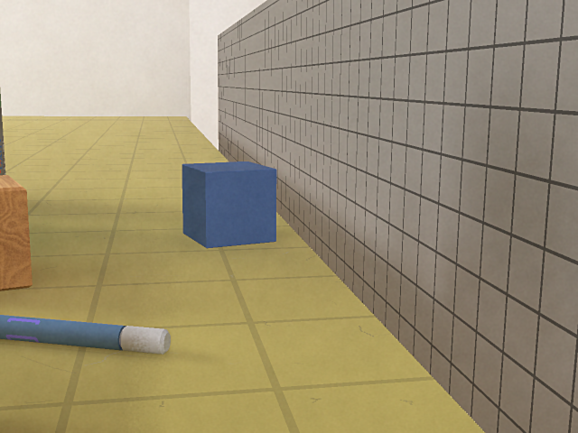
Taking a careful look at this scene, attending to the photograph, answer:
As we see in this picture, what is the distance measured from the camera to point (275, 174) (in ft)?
1.22

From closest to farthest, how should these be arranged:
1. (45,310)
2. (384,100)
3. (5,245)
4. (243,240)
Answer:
(45,310)
(5,245)
(243,240)
(384,100)

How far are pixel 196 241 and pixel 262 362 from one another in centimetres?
16.9

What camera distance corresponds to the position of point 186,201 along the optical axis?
388 mm

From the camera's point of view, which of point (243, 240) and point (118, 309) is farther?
point (243, 240)

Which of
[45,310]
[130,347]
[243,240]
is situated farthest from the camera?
[243,240]

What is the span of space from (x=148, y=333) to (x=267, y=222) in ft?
0.53

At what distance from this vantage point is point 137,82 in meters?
1.72

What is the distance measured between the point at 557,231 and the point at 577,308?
0.03m

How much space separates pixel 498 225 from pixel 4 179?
0.23 meters

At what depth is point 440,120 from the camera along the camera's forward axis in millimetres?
401

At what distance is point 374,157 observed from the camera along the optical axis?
1.717 ft

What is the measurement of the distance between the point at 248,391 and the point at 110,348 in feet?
0.17

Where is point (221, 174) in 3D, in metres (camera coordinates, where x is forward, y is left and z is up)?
(0.360, 0.034, 0.021)

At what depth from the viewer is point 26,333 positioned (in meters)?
0.23

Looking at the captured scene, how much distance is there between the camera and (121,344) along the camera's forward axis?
0.724 ft

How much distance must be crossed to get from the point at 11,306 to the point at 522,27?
24.1 cm

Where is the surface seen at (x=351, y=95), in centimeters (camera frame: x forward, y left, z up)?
(57.9, -5.1, 9.9)

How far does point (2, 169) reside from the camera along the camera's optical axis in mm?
409

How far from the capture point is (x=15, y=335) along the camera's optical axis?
0.23m

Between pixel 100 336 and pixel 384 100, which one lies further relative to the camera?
pixel 384 100

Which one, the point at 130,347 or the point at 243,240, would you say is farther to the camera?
the point at 243,240

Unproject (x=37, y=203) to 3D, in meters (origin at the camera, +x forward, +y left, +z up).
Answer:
(0.492, 0.175, 0.009)
